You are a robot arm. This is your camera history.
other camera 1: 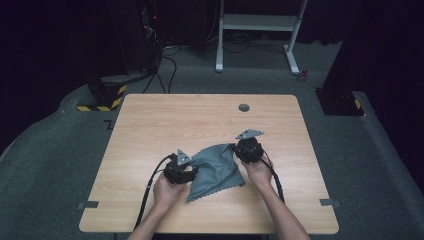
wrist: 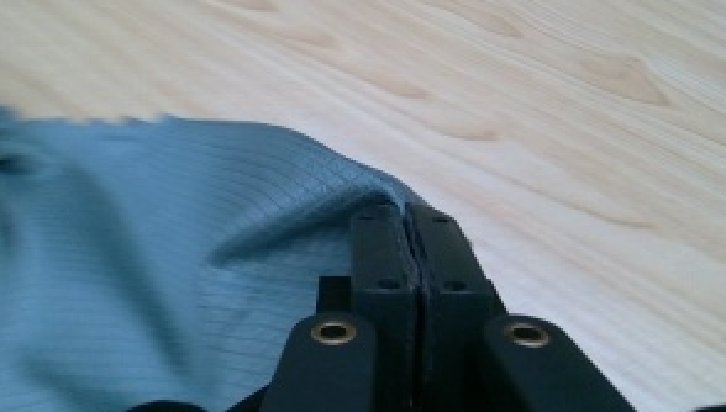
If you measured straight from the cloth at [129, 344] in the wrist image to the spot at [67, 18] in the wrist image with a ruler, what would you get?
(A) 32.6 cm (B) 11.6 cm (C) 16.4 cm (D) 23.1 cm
(C)
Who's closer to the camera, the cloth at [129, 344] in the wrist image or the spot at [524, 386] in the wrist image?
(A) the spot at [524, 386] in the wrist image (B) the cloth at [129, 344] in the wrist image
(A)
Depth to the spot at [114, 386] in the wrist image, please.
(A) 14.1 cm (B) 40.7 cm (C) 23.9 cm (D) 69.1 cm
(A)
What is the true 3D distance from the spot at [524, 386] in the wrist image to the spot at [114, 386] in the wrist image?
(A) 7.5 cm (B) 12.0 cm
(B)
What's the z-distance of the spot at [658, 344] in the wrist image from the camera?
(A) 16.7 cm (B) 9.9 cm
(A)
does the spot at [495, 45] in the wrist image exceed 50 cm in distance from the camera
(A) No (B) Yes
(A)
